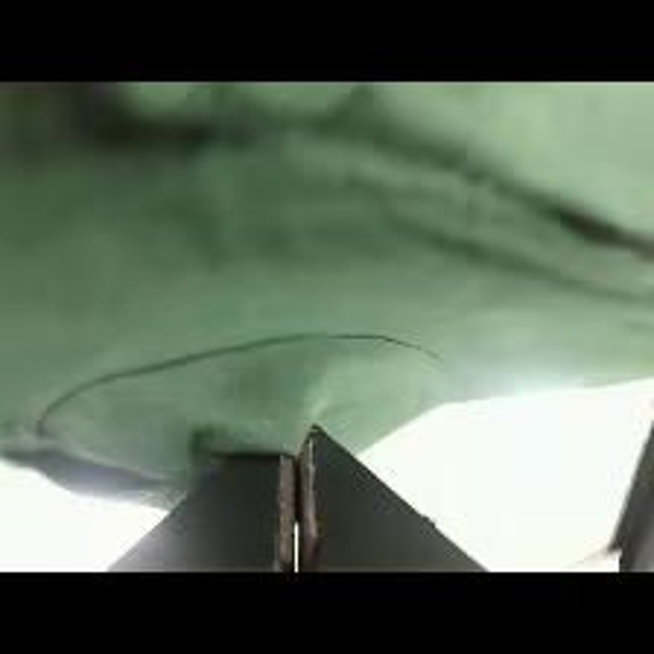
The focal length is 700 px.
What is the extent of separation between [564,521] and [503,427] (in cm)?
19.6

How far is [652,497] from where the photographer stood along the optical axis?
30.69 inches

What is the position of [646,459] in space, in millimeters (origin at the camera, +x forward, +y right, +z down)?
(750, 366, 130)

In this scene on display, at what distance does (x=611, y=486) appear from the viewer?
71.8cm

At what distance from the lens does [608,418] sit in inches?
25.89

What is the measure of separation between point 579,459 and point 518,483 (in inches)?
4.13

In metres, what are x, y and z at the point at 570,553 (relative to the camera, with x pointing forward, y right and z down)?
(0.697, 0.264, 0.214)

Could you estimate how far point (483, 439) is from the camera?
512 mm

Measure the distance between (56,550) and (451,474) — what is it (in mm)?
290

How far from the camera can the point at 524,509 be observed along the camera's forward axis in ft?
1.96

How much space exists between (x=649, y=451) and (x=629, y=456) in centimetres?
4.0

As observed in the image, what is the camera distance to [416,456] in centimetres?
45.4

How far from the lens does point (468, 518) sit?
0.54 metres

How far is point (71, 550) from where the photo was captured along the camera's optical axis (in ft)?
0.97

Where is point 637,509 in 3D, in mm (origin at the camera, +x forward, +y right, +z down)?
(785, 373, 192)

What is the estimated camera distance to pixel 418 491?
0.47 meters

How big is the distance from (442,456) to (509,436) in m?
0.09
